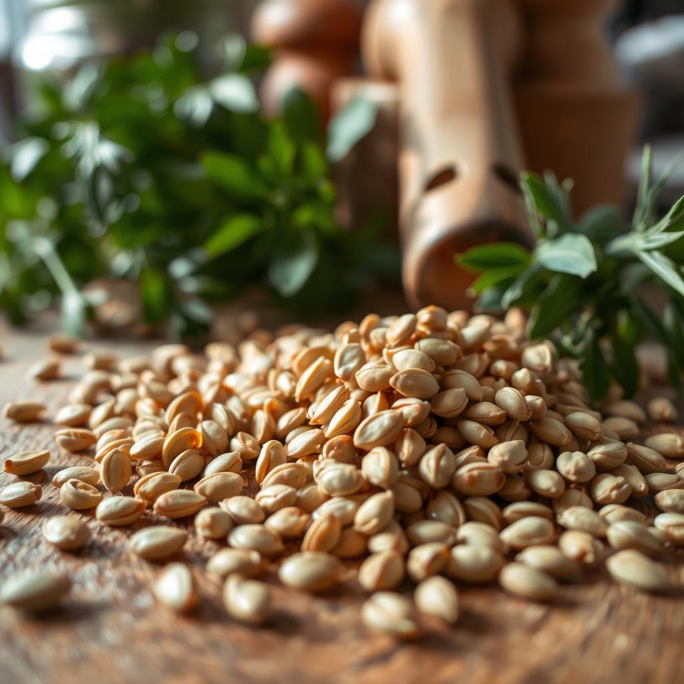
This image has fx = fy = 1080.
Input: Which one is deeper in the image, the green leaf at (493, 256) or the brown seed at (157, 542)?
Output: The green leaf.
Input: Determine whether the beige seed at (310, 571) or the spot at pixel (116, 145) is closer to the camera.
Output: The beige seed at (310, 571).
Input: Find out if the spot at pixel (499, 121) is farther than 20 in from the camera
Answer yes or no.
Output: No.
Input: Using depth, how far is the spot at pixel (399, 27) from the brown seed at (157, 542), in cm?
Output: About 14.6 cm.
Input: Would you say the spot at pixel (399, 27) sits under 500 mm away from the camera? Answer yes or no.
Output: Yes.
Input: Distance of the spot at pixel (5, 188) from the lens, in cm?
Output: About 26.0 cm.
